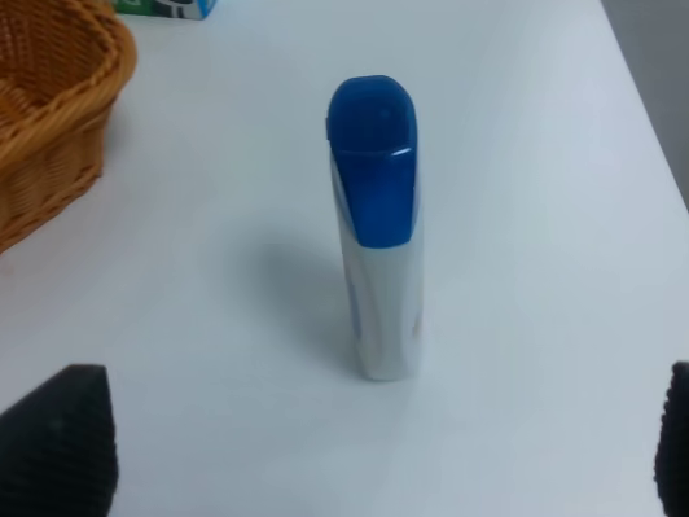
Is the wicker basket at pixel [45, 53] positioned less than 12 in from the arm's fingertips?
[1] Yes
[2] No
2
